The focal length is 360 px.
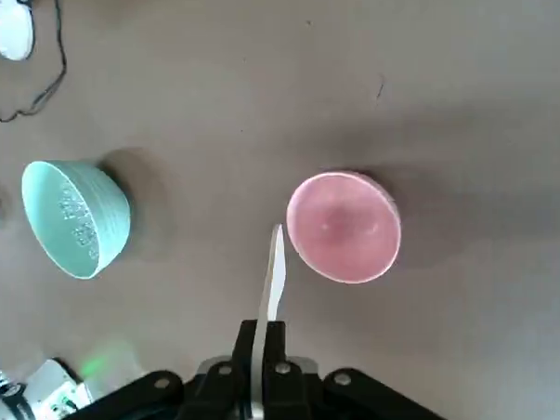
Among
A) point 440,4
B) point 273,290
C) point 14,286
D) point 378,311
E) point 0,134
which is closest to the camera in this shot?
point 273,290

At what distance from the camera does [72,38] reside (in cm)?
55.6

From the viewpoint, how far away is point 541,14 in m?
0.271

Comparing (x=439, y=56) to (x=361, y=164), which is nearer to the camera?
(x=439, y=56)

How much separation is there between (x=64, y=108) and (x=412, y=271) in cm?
62.4

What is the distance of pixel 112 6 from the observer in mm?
493

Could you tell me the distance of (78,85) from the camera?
58.8 centimetres

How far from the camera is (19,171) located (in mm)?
791

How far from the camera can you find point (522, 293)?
344mm

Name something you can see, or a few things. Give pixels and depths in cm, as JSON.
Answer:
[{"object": "spoon", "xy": [274, 272], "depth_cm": 18.5}, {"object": "pink bowl", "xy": [344, 226], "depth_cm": 40.5}]

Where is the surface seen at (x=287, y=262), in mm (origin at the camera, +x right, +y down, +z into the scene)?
(10, 71, 485)

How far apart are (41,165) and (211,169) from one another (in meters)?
0.282

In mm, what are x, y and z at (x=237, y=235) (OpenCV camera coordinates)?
(-61, 37, 516)

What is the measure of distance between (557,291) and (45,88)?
794 mm

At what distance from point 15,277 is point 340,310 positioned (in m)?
1.005

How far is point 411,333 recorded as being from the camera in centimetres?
42.2

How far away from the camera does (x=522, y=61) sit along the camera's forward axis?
28.6cm

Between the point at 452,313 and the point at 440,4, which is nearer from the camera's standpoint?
the point at 440,4
